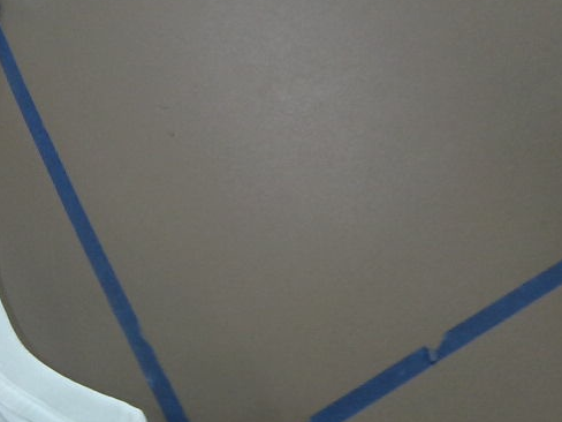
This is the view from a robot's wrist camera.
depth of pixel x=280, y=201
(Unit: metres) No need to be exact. Estimated at 0.31 metres.
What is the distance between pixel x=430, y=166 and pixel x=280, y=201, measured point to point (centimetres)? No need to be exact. It's about 9 centimetres.
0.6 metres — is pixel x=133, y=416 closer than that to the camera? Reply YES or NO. YES
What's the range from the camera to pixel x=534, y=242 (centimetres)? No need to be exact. Close to 28 centimetres.
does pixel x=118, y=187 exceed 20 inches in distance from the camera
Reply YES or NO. NO
